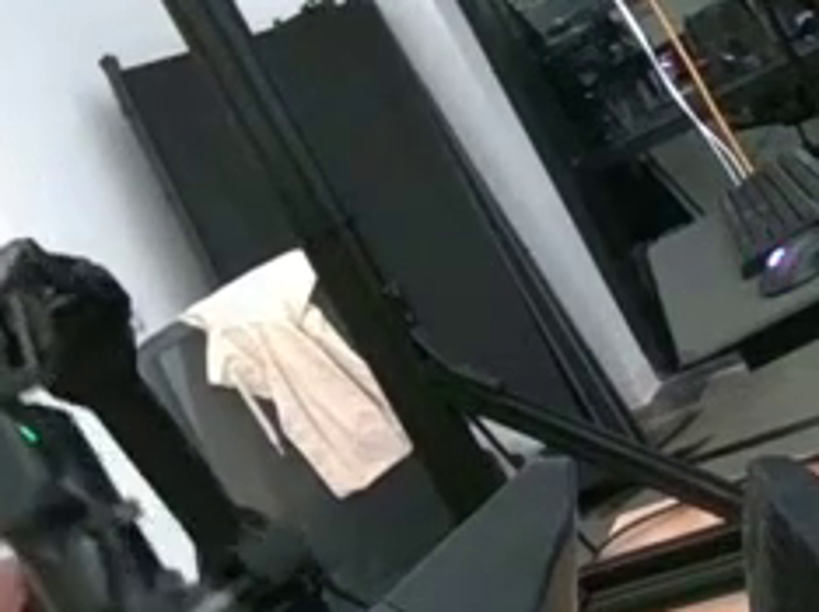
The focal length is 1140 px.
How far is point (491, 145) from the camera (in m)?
3.722
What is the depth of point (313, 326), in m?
2.034
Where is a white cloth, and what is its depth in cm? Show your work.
Position in the image: (278, 354)
Edges: (237, 282), (356, 492)
Size in the image = sqrt((356 - 237)^2 + (492 - 282)^2) = 241 px
Physical size ≈ 43.5 cm
Distance = focal length * physical size / size in the image = 1140 * 43.5 / 241 = 205.8 cm
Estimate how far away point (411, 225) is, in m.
3.528
